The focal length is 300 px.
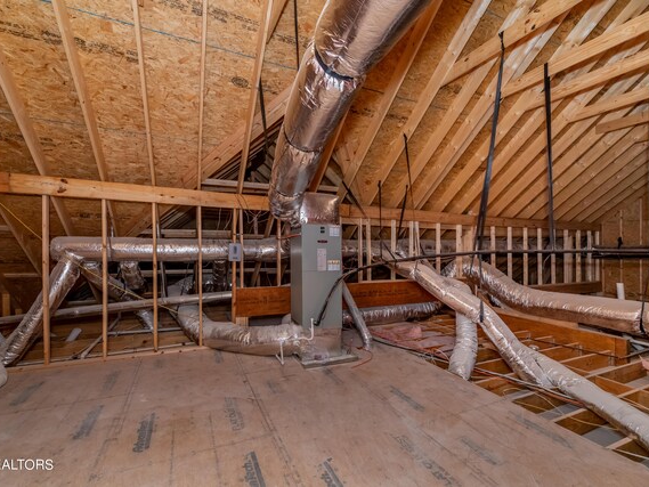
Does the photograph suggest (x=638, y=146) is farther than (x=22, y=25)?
Yes

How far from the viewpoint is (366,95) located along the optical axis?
313 cm

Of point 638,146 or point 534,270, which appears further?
point 534,270

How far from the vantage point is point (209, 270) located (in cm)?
503

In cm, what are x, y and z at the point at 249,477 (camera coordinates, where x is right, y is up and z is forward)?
(-36, -110, 141)

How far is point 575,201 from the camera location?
17.5ft

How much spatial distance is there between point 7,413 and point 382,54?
3250mm

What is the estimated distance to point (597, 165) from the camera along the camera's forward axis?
4.52m

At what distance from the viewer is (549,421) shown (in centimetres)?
188

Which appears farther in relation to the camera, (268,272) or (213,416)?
(268,272)

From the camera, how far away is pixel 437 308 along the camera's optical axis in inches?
182

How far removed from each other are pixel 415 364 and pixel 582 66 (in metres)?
3.28

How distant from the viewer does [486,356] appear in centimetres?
314

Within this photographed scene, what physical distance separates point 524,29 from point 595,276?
244 inches

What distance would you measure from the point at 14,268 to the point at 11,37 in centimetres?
324

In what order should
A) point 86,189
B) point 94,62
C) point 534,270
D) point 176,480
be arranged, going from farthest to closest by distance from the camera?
point 534,270 > point 86,189 > point 94,62 > point 176,480

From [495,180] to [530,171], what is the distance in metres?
0.43

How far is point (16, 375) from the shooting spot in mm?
2572

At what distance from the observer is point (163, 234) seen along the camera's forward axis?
13.9ft

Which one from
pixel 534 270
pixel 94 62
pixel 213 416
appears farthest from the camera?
pixel 534 270

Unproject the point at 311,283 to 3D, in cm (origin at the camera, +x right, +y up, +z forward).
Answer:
(-13, -38, 290)

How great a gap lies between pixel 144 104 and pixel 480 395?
139 inches

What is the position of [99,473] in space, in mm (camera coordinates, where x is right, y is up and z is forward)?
(-1074, -1099, 1409)
